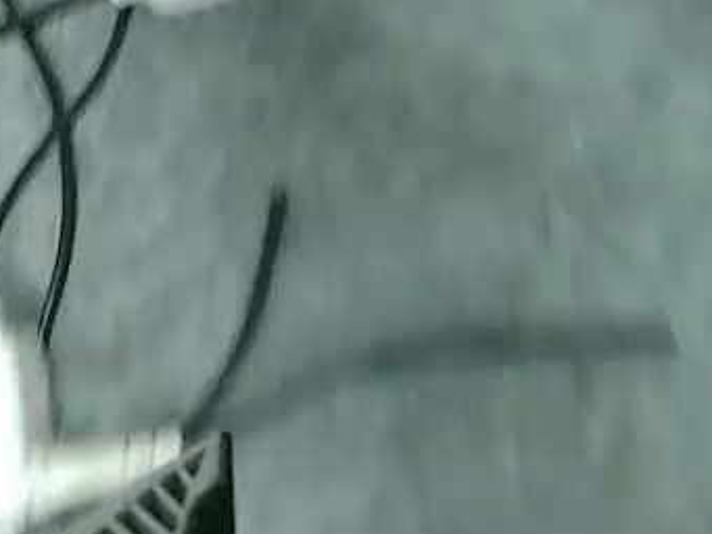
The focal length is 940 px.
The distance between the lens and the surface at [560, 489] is 0.237 meters.
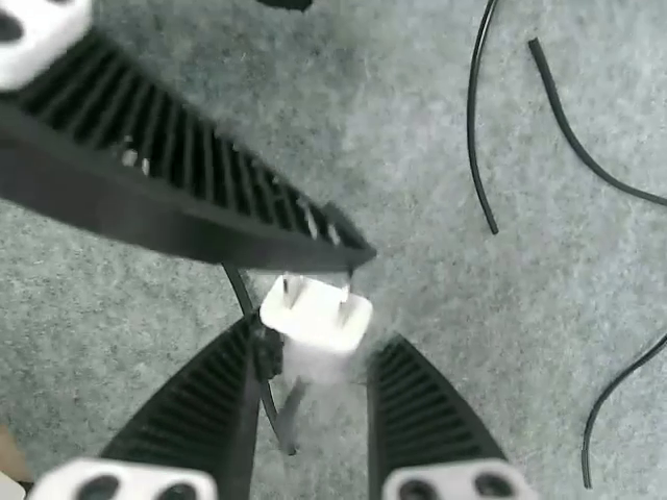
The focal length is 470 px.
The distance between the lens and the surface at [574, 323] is 0.276 meters.
